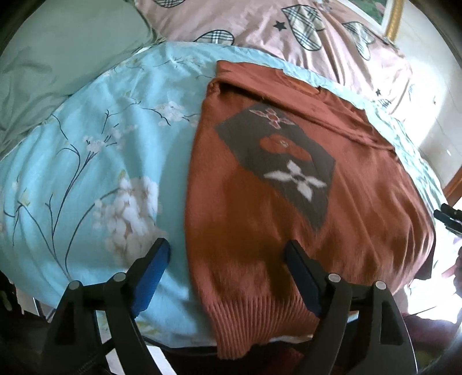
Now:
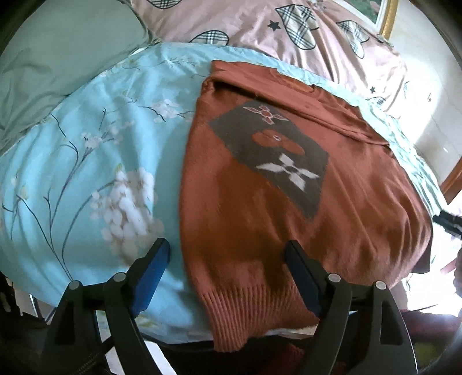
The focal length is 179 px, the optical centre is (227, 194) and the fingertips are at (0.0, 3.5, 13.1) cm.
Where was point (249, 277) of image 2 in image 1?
[255, 288]
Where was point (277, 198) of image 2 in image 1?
[284, 208]
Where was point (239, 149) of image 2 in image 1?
[245, 156]
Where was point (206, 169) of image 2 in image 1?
[212, 177]
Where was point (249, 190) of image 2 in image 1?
[255, 200]
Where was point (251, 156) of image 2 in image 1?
[258, 163]
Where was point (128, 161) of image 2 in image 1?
[131, 168]
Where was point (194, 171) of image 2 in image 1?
[200, 179]
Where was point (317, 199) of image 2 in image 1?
[324, 209]
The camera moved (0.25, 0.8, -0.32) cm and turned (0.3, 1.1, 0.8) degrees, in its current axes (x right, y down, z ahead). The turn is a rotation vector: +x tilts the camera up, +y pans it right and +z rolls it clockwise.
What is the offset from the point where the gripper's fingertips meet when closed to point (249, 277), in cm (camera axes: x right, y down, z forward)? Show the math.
Match in image 1: (255, 288)
Lens distortion: too large to triangulate
Estimated depth ≈ 10.9 cm
Right of the camera ≈ 1.5 cm
Down from the camera ≈ 5.5 cm
Offset = (right, down, depth) - fingertips = (1.5, 5.5, 10.9) - (0.0, 3.5, 13.1) = (1.5, 2.0, -2.2) cm
If I closed now, would that point be between the fingertips? maybe
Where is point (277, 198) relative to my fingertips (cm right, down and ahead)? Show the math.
Match in image 1: (284, 208)
Lens distortion: too large to triangulate
Estimated depth ≈ 13.6 cm
Right of the camera = (x - centre x) × depth / focal length = (277 - 227) × 13.6 / 179 = 3.8 cm
Down from the camera = (y - centre y) × depth / focal length = (198 - 194) × 13.6 / 179 = 0.3 cm
Offset = (right, down, depth) - fingertips = (3.8, 0.3, 13.6) - (0.0, 3.5, 13.1) = (3.8, -3.2, 0.5) cm
If I closed now, would that point be between the fingertips? no
